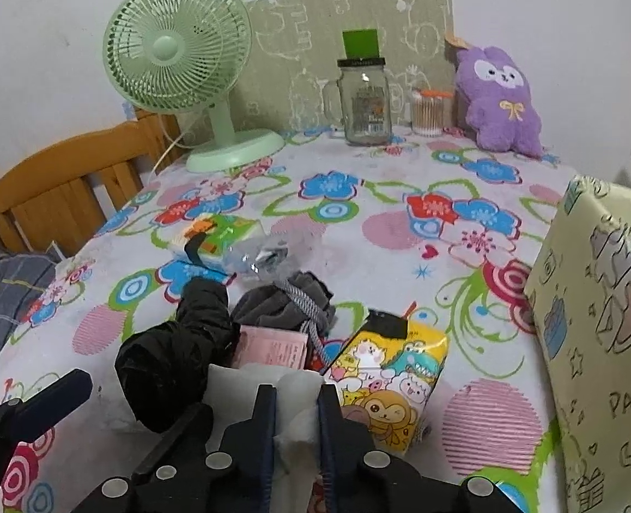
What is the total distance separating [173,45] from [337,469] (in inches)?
18.35

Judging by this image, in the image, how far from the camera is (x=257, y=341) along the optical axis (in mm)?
164

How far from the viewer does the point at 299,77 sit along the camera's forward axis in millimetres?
575

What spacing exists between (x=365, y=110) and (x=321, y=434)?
1.534 feet

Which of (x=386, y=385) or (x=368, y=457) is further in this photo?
(x=386, y=385)

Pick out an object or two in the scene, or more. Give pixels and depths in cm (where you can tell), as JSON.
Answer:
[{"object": "purple plush toy", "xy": [503, 101], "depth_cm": 43.3}, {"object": "glass jar", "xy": [364, 101]}, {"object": "flowered tablecloth", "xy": [407, 232], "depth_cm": 28.7}, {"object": "striped cord", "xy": [307, 305]}, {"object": "green fan", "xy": [184, 63], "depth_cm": 36.5}, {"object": "yellow cartoon packet", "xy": [388, 379], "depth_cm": 14.1}]

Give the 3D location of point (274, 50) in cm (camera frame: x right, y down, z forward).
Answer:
(-6.8, -39.3, 54.7)

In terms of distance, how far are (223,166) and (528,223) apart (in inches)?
16.61

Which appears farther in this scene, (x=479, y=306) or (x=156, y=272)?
(x=156, y=272)

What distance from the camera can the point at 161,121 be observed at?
59.2 centimetres

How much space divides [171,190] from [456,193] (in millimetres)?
386

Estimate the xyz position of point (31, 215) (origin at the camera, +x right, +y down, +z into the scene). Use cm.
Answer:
(-85.2, -16.9, 75.1)

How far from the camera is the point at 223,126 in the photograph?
520 mm

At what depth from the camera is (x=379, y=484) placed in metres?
0.06

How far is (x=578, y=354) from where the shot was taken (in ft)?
0.38

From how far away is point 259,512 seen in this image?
0.184 ft

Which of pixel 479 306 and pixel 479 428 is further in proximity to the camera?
pixel 479 306

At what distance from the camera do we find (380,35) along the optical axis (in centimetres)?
51.2
